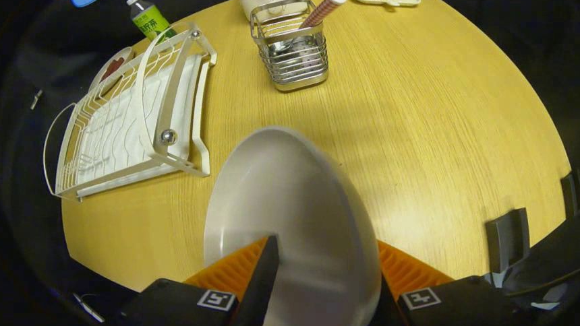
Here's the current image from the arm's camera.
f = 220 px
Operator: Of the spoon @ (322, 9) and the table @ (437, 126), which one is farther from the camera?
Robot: The table, it's more distant.
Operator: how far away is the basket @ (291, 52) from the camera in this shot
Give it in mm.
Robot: Roughly 197 millimeters.
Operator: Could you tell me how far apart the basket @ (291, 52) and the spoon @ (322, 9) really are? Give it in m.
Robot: About 0.074 meters, straight-line.
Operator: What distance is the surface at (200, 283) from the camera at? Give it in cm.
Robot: Depth: 8.5 centimeters.
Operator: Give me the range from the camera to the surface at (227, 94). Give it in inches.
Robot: The camera is 11.3 inches from the surface at (227, 94).
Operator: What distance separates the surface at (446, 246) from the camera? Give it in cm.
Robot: Estimated at 15.9 centimeters.
